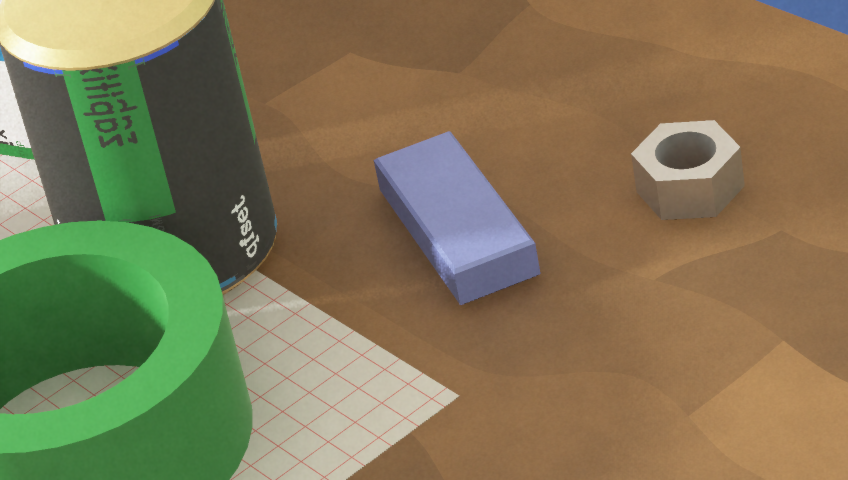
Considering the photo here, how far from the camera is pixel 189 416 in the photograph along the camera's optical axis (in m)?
0.87

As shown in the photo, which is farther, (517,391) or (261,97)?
(261,97)

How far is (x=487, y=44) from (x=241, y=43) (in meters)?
0.10

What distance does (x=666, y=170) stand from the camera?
957 mm

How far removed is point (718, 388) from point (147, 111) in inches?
7.94

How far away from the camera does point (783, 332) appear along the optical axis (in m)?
0.91

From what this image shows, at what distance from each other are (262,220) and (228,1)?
0.555 feet

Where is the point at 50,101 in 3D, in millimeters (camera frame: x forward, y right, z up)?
(914, -120, 44)

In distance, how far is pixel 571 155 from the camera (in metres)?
1.00

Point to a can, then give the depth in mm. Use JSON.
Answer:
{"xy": [143, 121], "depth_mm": 914}

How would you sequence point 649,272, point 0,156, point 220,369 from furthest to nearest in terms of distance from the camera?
1. point 0,156
2. point 649,272
3. point 220,369

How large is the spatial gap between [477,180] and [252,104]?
12.1 cm

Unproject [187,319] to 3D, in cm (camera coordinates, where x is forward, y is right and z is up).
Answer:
(88.5, -7.3, -2.5)

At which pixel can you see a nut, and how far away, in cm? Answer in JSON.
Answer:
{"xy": [688, 170], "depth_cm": 95.5}

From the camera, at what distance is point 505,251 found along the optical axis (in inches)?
37.00

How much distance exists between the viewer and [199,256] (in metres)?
0.91

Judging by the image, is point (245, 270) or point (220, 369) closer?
point (220, 369)

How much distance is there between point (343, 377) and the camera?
926 mm

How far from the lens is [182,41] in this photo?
0.91 metres
